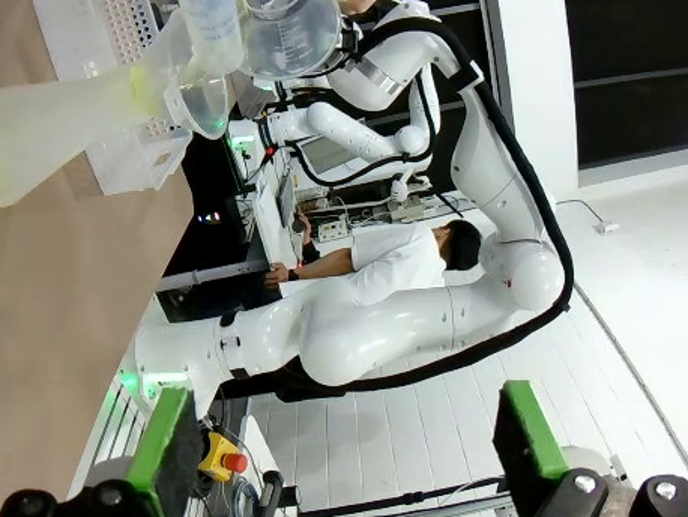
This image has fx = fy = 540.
Q: The flask near (35, 137): less than 0.5 meters from camera?
A: yep
Q: The point at (478, 451): less than 5 meters from camera?
A: yep
Q: The point at (574, 326): less than 8 meters from camera?
A: yep
